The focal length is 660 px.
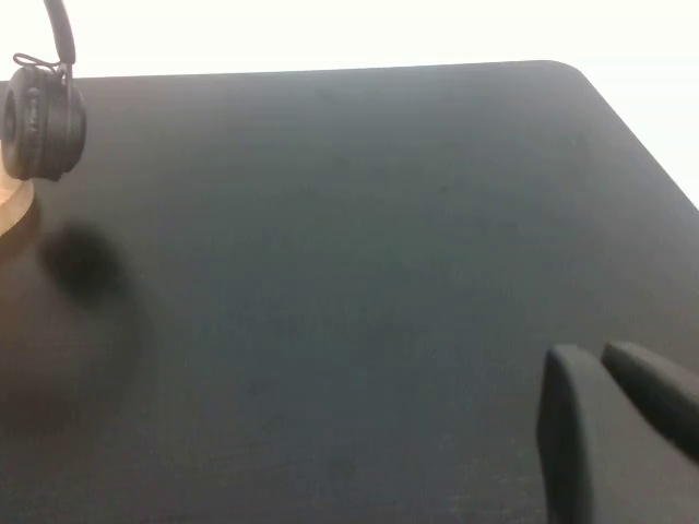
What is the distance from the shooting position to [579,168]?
51.3cm

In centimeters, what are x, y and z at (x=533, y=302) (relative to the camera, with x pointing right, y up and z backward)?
(11.6, -2.0, -40.0)

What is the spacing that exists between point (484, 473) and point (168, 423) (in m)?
0.155

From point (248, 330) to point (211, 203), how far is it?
0.411ft

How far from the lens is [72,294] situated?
1.283 ft

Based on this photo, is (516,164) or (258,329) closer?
(258,329)

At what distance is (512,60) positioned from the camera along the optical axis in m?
0.658

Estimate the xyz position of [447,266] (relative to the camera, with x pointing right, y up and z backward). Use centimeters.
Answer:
(6.8, 0.2, -42.2)

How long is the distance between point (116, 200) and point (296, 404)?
0.706 ft

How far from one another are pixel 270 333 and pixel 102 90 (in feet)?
1.069

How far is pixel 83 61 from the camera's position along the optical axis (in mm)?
630

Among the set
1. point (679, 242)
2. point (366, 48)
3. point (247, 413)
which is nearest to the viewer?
point (247, 413)

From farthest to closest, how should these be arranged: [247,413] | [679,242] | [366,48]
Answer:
[366,48]
[679,242]
[247,413]

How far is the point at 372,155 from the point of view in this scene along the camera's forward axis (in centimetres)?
51.7

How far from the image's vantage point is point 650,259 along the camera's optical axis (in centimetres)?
43.5

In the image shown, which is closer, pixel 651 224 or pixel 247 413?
pixel 247 413

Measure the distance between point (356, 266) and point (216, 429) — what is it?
0.142 meters

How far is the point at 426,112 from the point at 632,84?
22.6 cm

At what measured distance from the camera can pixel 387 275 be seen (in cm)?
41.4

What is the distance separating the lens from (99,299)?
15.30 inches

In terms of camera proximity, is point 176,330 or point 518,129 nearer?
point 176,330

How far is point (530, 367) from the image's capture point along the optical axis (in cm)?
36.2

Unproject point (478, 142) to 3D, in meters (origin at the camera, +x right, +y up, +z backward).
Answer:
(0.112, 0.103, -0.536)
